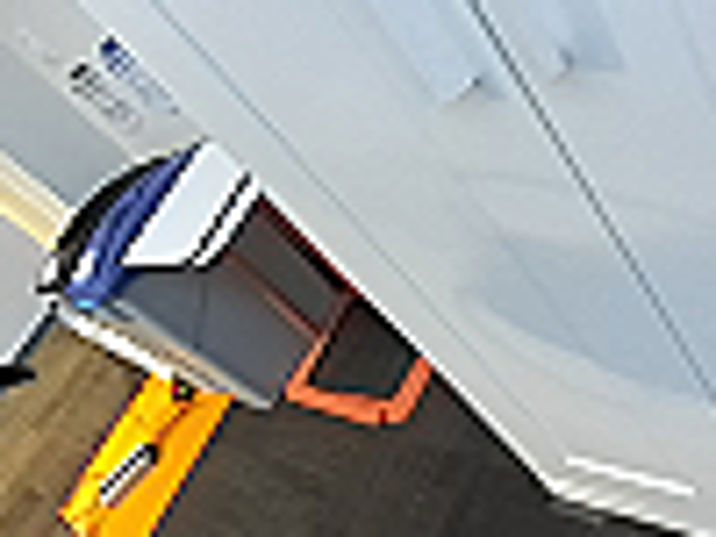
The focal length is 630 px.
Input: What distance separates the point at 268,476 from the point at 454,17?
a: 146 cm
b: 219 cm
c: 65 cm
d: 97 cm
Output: a
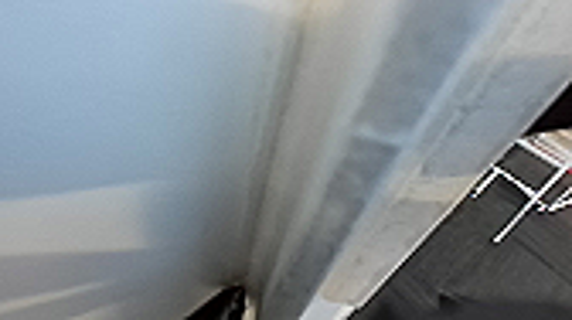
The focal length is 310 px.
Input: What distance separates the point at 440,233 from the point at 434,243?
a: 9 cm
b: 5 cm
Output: a
